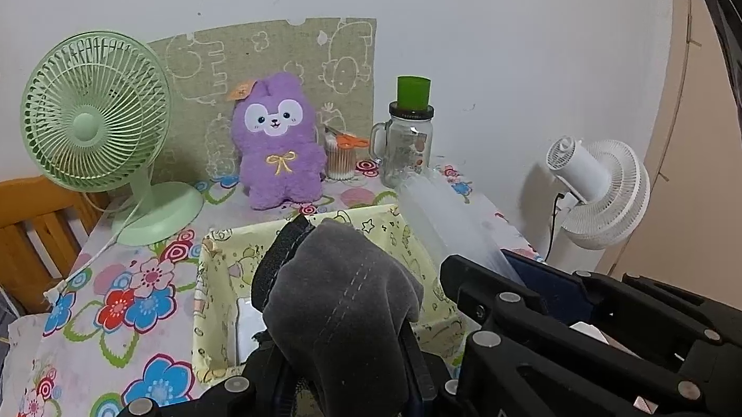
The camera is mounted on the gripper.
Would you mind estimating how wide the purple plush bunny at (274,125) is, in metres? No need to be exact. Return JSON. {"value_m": 0.12}
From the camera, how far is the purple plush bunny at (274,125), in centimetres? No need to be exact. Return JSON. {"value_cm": 46}
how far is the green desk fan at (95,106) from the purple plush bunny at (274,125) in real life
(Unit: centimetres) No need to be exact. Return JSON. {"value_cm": 27}
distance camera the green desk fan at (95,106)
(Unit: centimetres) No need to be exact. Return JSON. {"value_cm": 26}
